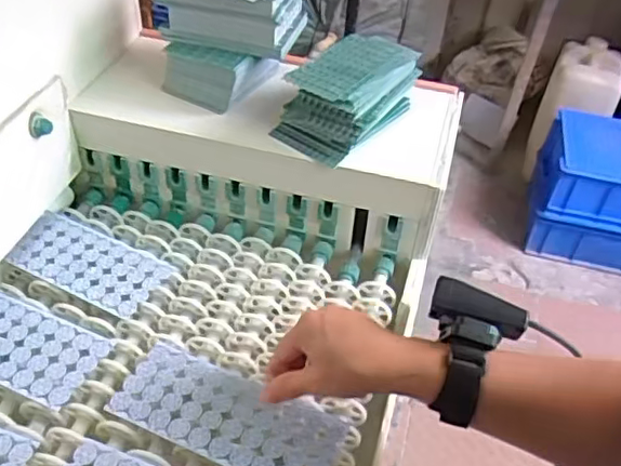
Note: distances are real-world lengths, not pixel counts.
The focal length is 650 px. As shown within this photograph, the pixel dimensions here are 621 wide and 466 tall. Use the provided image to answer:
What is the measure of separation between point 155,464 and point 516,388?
0.937 ft

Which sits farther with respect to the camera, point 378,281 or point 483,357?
point 378,281

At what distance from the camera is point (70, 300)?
641mm

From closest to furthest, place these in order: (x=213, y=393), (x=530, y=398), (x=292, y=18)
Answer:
1. (x=530, y=398)
2. (x=213, y=393)
3. (x=292, y=18)

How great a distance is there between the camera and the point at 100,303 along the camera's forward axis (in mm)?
635

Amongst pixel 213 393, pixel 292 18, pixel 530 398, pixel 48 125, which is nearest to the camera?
pixel 530 398

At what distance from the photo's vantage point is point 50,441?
0.537 metres

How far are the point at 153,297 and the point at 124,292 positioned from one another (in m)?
0.028

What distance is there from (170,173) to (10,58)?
19.5 cm

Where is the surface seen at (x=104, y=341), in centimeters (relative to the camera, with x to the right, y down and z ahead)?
(-19.2, 10.1, 59.9)

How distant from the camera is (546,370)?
46.0 centimetres

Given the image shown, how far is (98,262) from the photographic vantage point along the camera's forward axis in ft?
2.207

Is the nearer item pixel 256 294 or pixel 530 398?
pixel 530 398

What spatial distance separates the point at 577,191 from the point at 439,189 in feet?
4.696

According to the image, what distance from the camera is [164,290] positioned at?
659 mm

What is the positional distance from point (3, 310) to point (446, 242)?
1.707 m

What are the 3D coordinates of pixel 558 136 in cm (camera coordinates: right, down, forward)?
(81.5, -31.3, 212.5)

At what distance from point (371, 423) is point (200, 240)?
0.286 metres

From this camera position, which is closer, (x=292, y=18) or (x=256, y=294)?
(x=256, y=294)

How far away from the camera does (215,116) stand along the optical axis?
0.726 m

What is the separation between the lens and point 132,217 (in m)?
0.737

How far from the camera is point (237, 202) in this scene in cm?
73.7

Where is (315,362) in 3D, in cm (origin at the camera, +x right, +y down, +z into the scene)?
(0.4, 9.7, 47.6)
